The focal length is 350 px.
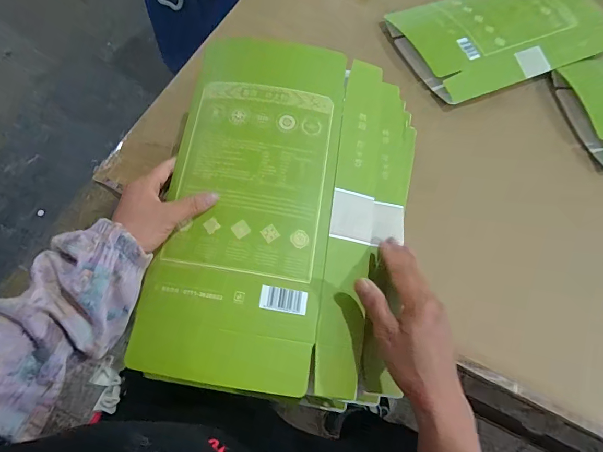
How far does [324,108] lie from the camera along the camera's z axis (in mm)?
396

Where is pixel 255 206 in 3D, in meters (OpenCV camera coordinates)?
(-0.048, -0.020, 0.353)

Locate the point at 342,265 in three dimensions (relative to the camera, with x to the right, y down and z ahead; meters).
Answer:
(0.041, 0.040, 0.357)

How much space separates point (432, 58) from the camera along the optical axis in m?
0.626

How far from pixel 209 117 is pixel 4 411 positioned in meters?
0.322

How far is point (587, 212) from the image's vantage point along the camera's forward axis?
55.0cm

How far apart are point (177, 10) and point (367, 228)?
1112mm

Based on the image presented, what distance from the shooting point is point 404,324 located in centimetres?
30.0

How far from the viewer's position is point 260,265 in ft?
1.107

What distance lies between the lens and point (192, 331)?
31.9 centimetres

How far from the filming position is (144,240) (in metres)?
0.302

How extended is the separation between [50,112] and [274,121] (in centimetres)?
141.4

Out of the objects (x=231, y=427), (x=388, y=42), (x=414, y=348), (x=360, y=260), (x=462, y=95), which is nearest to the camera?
(x=414, y=348)

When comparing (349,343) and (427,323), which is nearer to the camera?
(427,323)

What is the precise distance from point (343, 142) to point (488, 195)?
12.89 inches

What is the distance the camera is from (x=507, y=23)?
25.82 inches

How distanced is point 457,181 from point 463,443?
1.473ft

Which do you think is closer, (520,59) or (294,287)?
(294,287)

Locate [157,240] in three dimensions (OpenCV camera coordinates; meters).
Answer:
(-0.134, 0.013, 0.311)

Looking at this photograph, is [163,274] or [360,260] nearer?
[163,274]

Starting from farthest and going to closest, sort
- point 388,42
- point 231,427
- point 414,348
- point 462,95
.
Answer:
point 388,42 → point 462,95 → point 231,427 → point 414,348

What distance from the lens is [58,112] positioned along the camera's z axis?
1.332 metres
